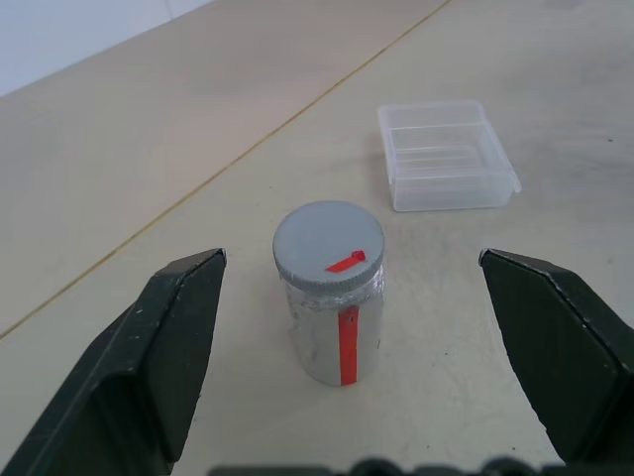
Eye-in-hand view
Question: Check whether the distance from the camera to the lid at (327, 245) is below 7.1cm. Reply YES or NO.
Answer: NO

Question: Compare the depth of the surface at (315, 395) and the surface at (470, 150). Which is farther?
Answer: the surface at (470, 150)

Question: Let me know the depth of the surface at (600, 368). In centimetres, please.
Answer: 6.1cm

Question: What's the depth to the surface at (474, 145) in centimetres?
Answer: 35.4cm

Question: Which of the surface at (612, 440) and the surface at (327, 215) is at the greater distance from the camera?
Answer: the surface at (327, 215)

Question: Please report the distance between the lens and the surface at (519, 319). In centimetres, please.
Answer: 8.5cm

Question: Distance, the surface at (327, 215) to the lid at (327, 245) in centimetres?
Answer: 1.7cm

